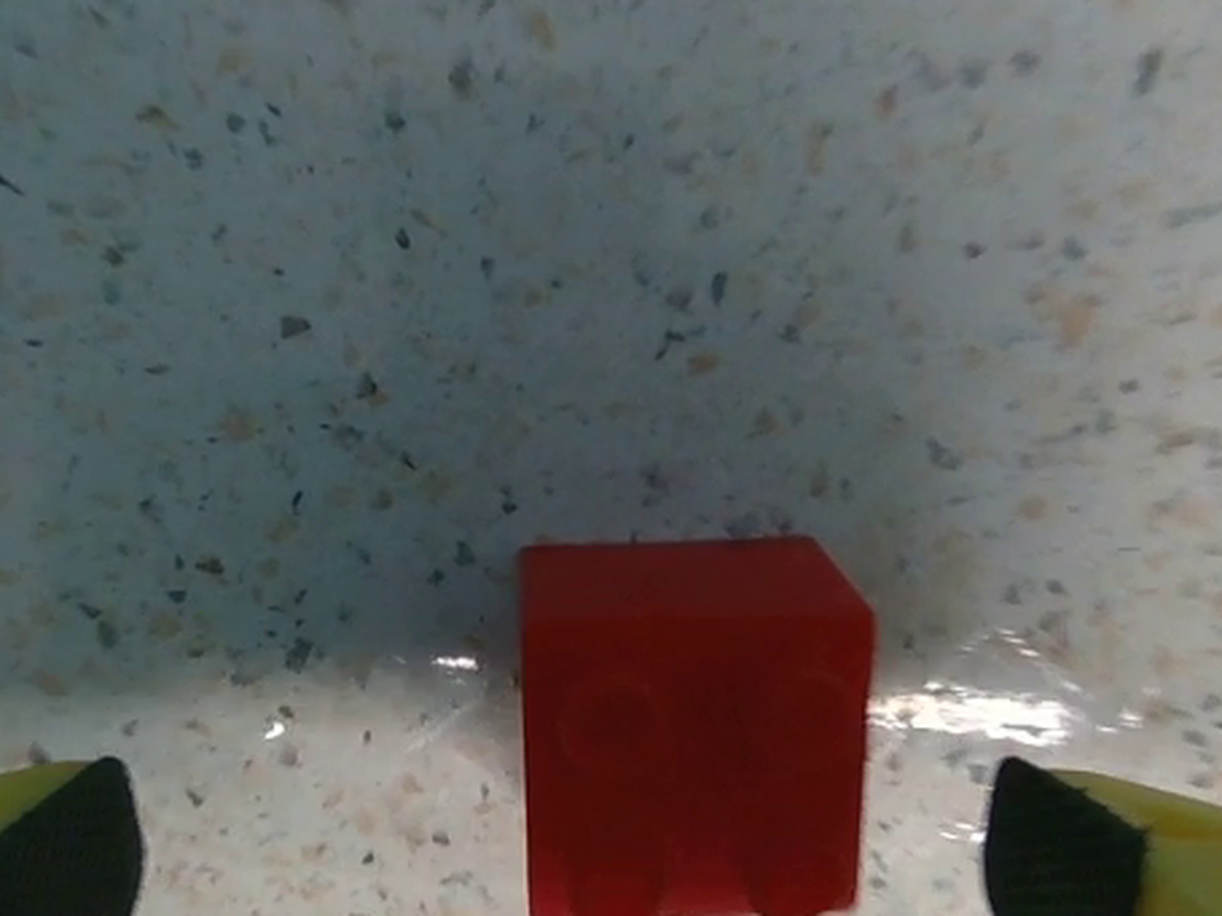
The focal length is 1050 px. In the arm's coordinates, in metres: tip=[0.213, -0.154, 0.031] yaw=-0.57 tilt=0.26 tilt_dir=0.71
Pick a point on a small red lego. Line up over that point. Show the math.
Small red lego: at (696, 729)
Spot straight below the gripper: (561, 820)
Error right in the picture ≈ 0.012 m
Error up in the picture ≈ 0.009 m
Picture right, in the arm's axes = (cos(yaw), sin(yaw)) = (cos(-0.57), sin(-0.57)) = (0.842, -0.540)
Picture up, in the arm's axes = (-sin(yaw), cos(yaw)) = (0.540, 0.842)
Move = error right × picture right + error up × picture up = 0.012 × (0.842, -0.540) + 0.009 × (0.540, 0.842) = (0.015, 0.001) m
New position = tip + move = (0.213, -0.154) + (0.015, 0.001) = (0.228, -0.153) m
Length of the move = √(0.015² + 0.001²) = 0.015 m
Lined up before moving (within 0.02 m)? 0.015 < 0.02, so yes
